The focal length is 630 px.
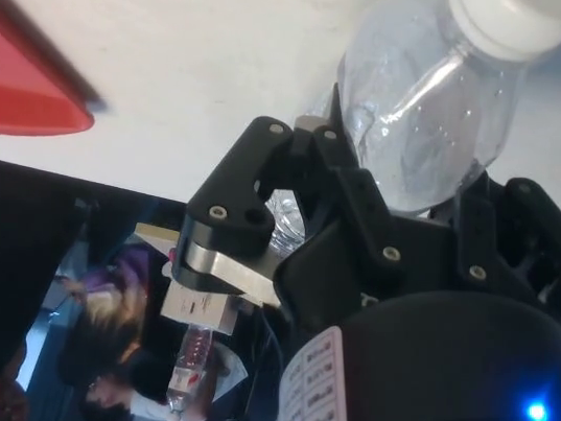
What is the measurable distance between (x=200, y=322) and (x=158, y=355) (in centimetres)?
137.4

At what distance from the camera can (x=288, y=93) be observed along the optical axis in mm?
347

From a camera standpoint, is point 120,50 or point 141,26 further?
point 120,50

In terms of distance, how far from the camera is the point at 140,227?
1354mm

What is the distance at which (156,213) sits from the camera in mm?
2198

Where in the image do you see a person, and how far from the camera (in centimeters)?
(103, 366), 286.6 centimeters

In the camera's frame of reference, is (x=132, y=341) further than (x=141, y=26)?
Yes

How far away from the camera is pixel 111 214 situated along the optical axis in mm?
2113

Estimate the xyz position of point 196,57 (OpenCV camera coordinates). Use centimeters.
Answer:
(-4.4, -8.1, 33.8)

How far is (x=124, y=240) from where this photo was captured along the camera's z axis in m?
2.178

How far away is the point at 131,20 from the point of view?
0.319 metres

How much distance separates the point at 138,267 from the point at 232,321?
54.08 inches

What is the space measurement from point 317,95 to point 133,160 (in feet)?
0.920

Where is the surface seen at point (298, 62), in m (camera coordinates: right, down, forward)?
(0.009, -0.073, 0.310)

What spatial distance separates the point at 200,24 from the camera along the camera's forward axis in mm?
303

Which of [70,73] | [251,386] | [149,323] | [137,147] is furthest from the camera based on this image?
[251,386]

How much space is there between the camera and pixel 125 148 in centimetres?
54.4

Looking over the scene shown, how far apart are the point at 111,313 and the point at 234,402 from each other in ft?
6.010
